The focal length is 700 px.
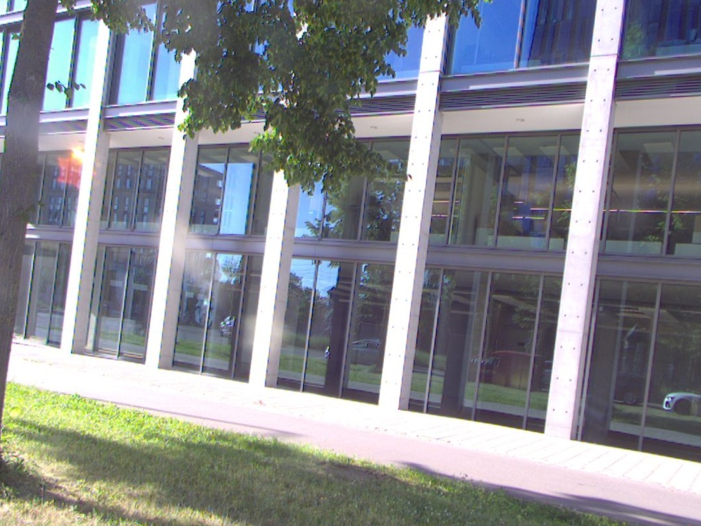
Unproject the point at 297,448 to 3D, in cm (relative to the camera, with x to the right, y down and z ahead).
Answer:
(-68, 226, 864)

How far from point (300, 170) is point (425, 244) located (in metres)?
9.37

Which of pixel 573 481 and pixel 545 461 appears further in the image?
pixel 545 461

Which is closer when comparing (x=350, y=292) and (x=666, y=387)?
(x=666, y=387)

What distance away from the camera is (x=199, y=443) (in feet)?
28.0

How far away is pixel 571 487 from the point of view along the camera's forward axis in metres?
8.81

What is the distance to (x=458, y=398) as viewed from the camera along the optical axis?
59.8 feet

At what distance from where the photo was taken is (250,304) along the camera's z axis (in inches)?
879

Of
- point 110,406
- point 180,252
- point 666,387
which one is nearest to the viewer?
point 110,406

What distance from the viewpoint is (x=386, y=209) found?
3107 cm

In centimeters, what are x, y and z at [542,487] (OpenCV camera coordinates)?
(241, 271, 851)

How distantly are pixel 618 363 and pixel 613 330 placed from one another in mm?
1770

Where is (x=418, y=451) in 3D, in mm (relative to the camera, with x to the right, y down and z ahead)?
(996, 2683, 10062)

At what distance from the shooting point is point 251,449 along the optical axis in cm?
872

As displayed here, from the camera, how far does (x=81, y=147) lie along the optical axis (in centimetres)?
2422

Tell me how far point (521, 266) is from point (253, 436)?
29.1ft

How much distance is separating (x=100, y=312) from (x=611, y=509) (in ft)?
64.4

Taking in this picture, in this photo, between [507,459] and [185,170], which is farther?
[185,170]

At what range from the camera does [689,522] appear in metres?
7.53

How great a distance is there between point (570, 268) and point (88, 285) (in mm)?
14602

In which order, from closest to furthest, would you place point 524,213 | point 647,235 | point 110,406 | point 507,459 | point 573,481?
point 573,481 < point 507,459 < point 110,406 < point 524,213 < point 647,235

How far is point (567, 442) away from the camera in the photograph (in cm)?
1291

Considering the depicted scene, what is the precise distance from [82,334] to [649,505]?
17727 mm
